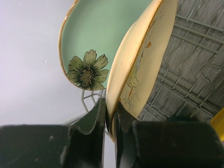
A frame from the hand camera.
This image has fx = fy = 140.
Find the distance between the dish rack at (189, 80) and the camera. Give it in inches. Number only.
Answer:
10.3
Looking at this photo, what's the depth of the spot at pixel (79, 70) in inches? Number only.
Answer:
9.2
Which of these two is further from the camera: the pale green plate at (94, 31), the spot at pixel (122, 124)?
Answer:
pale green plate at (94, 31)
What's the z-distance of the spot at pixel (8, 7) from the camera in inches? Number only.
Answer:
8.2
